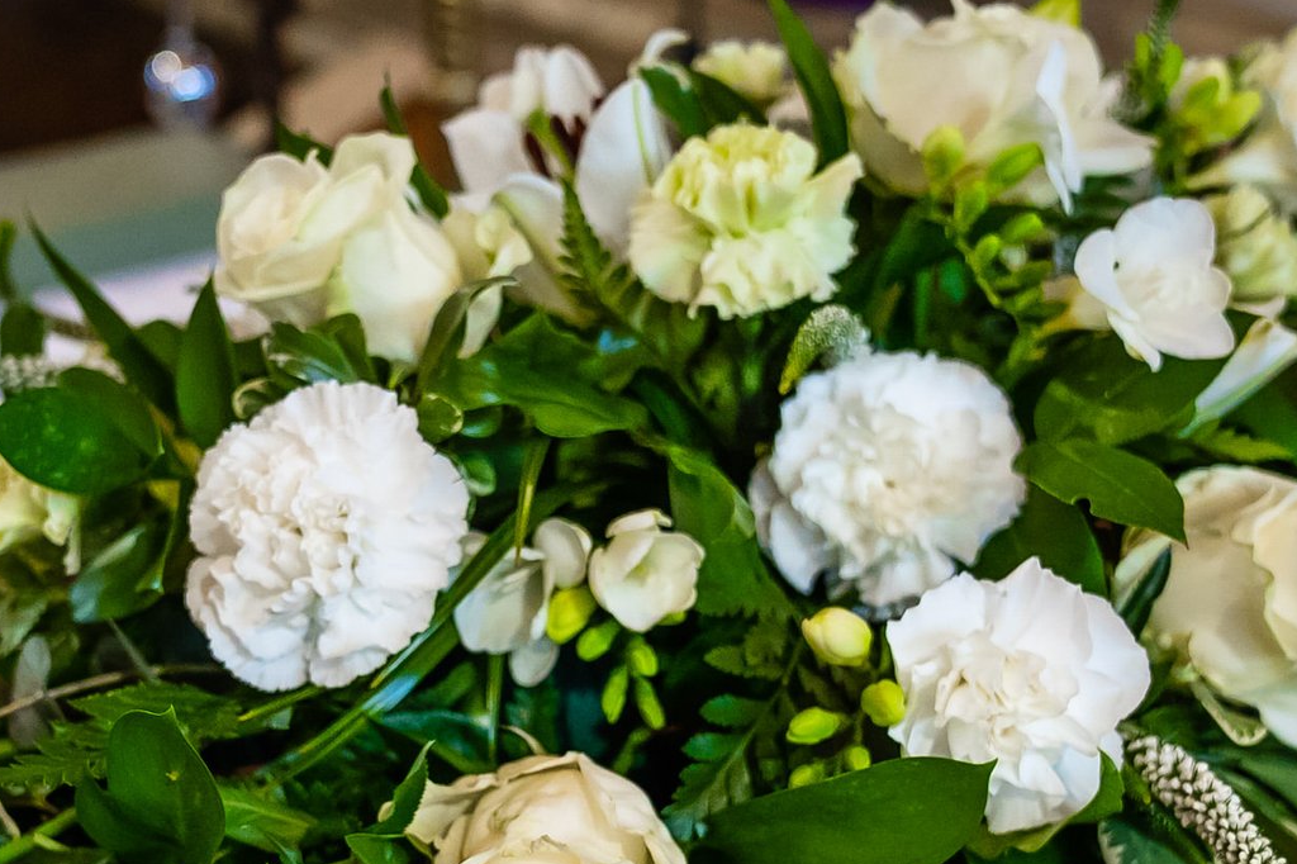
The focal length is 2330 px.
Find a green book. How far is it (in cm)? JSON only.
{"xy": [72, 204], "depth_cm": 152.5}
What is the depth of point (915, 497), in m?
0.550
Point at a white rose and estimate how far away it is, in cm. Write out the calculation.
Pixel: (984, 96)
Endpoints: (839, 62), (1151, 145)
Size in the image = sqrt((1151 - 839)^2 + (145 - 62)^2) = 323 px
Physical size: about 8.3 cm
Distance from the camera = focal length * physical size / size in the image = 2330 * 8.3 / 323 = 59.9 cm
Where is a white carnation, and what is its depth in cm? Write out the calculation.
Pixel: (322, 537)
Endpoints: (250, 683), (389, 394)
Size in the image = sqrt((389 - 250)^2 + (683 - 394)^2) = 321 px
Physical size: about 7.0 cm
Distance from the camera = focal length * physical size / size in the image = 2330 * 7.0 / 321 = 50.8 cm
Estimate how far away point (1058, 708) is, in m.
0.514
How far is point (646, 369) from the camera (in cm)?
59.4
